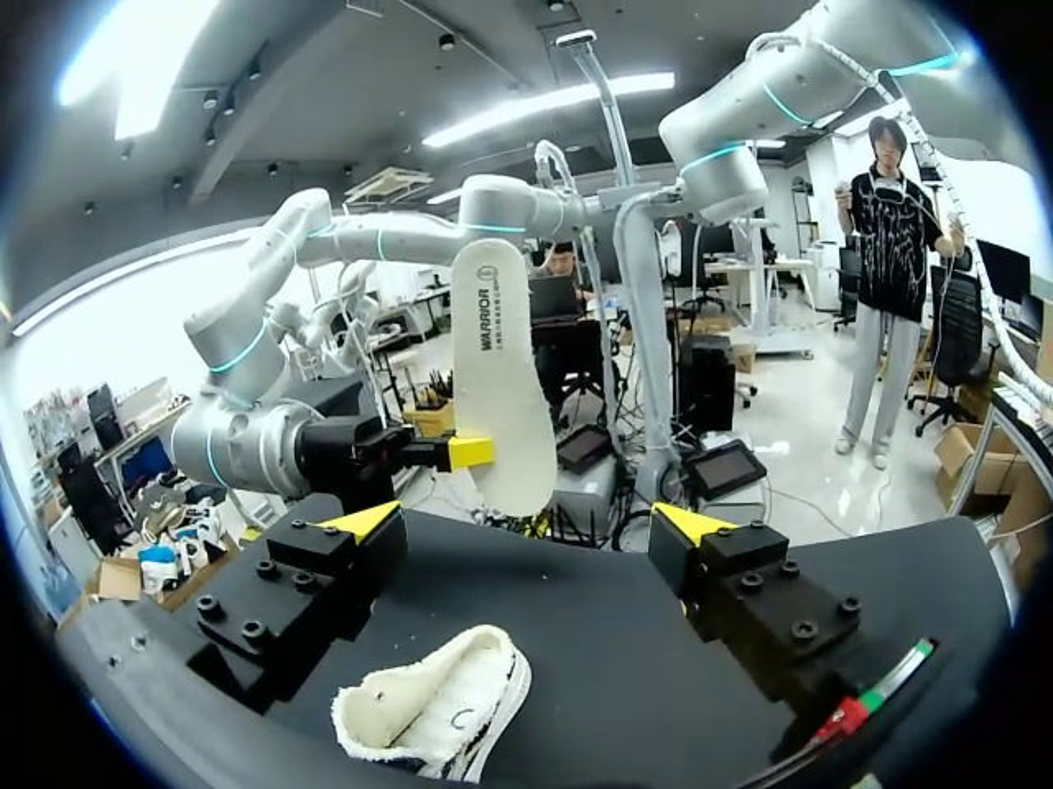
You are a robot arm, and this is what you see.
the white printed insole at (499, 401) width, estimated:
0.069m
